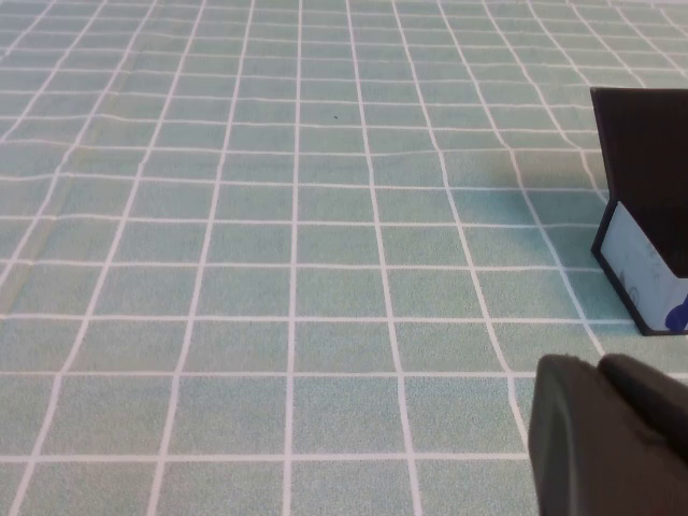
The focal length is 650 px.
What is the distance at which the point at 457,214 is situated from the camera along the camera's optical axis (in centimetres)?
39.4

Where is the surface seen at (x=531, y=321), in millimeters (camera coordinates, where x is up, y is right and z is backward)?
(-27, 95, -322)

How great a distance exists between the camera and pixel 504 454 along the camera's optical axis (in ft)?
0.861

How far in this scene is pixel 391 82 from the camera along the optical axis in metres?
0.539

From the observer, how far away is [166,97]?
499 mm

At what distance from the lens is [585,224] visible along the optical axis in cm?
38.9

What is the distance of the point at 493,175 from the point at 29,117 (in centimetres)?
32.7

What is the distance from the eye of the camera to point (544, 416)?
0.100 m

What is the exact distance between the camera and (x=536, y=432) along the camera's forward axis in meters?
0.107

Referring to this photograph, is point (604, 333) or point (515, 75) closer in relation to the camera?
point (604, 333)

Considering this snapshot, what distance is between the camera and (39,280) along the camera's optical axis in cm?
33.4

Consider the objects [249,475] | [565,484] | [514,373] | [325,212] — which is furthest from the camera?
[325,212]

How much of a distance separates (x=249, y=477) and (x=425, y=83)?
0.386 metres

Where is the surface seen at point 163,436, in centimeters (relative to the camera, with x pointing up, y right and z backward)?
(-6.9, -7.1, -26.3)

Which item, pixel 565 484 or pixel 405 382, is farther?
pixel 405 382

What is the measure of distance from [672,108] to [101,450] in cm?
33.2

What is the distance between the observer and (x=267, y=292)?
333 millimetres

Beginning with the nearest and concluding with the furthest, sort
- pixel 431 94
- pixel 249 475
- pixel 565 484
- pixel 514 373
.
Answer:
pixel 565 484 < pixel 249 475 < pixel 514 373 < pixel 431 94

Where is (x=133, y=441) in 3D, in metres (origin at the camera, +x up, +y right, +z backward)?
(-0.070, -0.083, -0.262)

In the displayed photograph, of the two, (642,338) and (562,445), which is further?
(642,338)

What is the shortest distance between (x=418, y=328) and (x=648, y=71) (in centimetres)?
40.0

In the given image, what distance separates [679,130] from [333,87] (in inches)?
10.47
